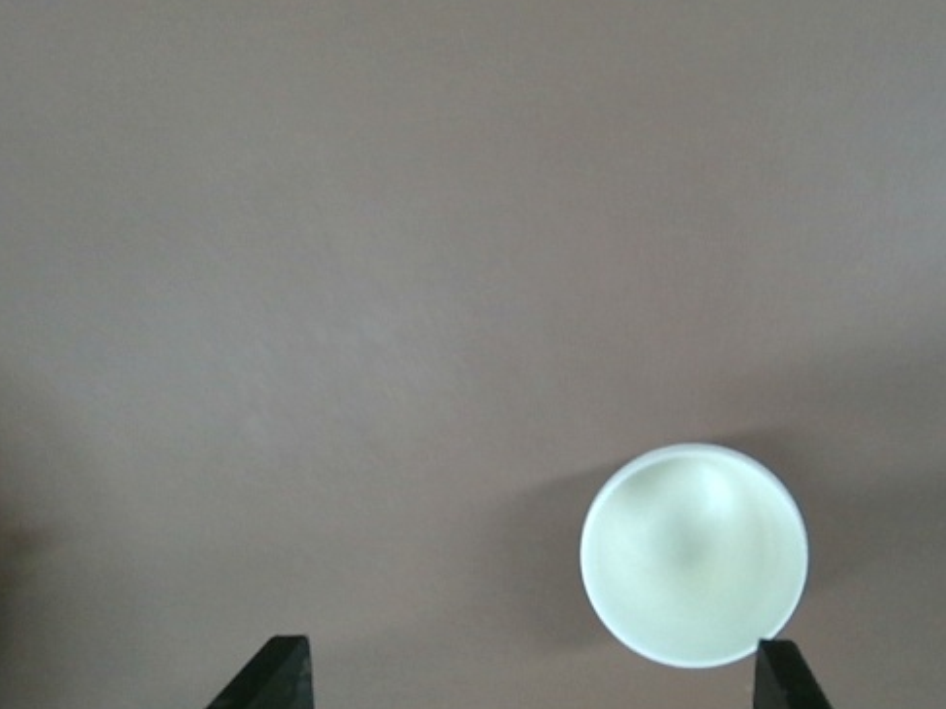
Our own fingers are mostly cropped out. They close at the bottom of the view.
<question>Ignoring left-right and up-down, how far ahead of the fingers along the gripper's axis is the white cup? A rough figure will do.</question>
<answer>About 7 inches.</answer>
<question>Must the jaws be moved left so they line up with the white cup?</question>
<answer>No.</answer>
